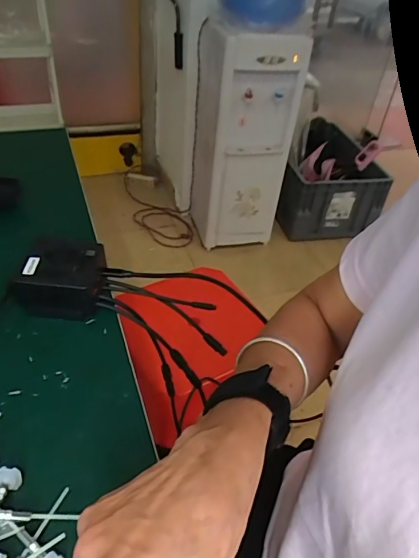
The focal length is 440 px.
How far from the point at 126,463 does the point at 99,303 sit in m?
0.178

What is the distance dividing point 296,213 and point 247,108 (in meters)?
0.583

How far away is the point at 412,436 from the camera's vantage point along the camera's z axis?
23.9 centimetres

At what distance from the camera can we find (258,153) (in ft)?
5.501

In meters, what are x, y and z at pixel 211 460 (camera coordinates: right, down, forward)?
(0.001, 0.099, 0.238)

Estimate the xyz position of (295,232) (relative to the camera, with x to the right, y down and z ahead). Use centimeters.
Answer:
(39.8, -21.7, 203.1)

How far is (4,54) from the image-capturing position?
5.399 feet

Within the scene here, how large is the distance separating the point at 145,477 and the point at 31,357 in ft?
0.759

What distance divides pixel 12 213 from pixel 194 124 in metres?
1.356

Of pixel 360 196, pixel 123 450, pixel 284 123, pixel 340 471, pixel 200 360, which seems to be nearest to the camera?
pixel 340 471

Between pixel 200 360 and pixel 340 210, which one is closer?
pixel 200 360

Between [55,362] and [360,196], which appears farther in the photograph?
[360,196]

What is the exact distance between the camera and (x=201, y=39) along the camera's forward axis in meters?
1.650

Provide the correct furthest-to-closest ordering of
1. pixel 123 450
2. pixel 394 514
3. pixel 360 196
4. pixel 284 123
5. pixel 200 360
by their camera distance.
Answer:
pixel 360 196 → pixel 284 123 → pixel 200 360 → pixel 123 450 → pixel 394 514

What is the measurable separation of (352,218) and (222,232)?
2.229ft

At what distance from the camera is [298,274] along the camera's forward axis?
2002 millimetres

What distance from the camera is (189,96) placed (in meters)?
1.769

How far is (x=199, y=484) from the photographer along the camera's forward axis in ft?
0.737

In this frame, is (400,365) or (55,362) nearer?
(400,365)

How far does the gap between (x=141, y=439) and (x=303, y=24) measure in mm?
1446

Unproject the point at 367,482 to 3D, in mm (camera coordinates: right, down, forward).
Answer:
(92, 119, 255)

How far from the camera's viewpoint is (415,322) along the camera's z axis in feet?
0.848

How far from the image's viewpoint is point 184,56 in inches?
66.60
